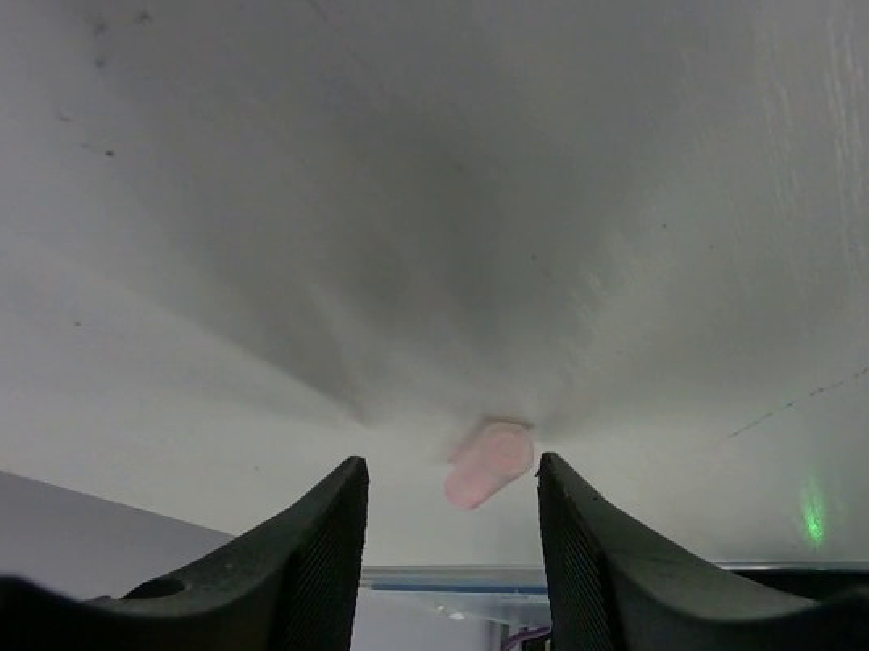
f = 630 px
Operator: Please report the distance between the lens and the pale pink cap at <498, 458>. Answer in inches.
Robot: 5.9 inches
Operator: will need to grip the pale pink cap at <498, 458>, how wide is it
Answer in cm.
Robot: 1.3 centimetres
